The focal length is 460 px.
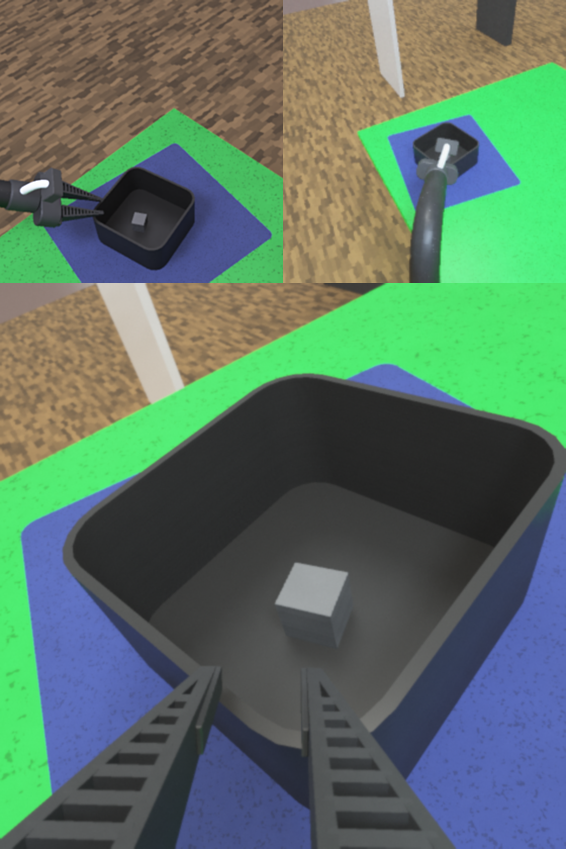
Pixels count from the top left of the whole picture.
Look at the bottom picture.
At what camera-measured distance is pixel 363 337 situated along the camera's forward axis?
18.49 inches

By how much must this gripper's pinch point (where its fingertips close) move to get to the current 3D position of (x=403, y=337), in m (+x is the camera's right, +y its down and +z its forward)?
(0.125, -0.258, 0.307)

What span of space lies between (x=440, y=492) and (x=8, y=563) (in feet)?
1.008

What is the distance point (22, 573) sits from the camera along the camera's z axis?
0.334m

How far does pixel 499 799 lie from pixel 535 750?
0.087 ft

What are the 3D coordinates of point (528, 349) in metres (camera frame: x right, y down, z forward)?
(0.210, -0.185, 0.395)

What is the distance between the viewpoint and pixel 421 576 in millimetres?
258

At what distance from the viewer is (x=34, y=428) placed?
2359 millimetres

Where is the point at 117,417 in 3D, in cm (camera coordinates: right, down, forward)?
(-80.5, -72.1, 225.9)

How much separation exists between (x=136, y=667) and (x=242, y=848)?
113mm

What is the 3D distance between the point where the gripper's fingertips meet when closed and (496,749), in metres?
0.117

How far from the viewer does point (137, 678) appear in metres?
0.255

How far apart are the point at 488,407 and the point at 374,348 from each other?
0.492ft

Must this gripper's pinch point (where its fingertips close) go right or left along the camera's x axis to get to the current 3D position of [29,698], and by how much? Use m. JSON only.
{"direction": "left", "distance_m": 0.136}

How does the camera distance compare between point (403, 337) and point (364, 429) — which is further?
point (403, 337)

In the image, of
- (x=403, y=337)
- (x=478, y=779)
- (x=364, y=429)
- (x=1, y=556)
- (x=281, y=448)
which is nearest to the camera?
(x=478, y=779)

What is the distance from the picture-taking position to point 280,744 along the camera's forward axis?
133 mm

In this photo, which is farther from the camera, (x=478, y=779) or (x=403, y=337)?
(x=403, y=337)

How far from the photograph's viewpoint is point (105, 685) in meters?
0.256

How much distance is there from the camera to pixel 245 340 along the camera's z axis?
255.8cm

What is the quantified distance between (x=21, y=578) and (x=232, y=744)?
0.210 meters

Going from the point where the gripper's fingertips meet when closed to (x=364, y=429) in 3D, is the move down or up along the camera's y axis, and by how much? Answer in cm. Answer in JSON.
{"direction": "up", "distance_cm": 11.4}

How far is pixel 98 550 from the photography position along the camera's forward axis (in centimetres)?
23.0

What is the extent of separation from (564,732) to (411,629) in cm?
7.8

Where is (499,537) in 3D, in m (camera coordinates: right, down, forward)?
(0.118, -0.016, 0.253)

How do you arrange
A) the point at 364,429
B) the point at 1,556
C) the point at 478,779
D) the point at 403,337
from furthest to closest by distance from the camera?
the point at 403,337, the point at 1,556, the point at 364,429, the point at 478,779

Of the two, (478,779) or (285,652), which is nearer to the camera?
(478,779)
